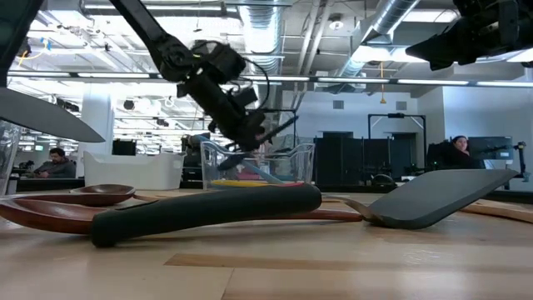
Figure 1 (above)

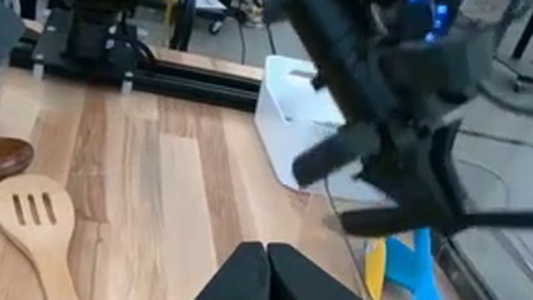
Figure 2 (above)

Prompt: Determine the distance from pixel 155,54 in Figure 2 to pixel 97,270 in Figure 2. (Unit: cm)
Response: 46.8 cm.

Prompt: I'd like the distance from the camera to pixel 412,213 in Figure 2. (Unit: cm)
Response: 44.9 cm.

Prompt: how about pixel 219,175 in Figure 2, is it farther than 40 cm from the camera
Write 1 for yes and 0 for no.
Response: 1

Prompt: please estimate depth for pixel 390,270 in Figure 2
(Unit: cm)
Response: 53.6 cm.

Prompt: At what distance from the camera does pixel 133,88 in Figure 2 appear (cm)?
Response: 75.2 cm.

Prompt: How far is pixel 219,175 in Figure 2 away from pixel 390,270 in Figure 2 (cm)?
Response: 19.7 cm.

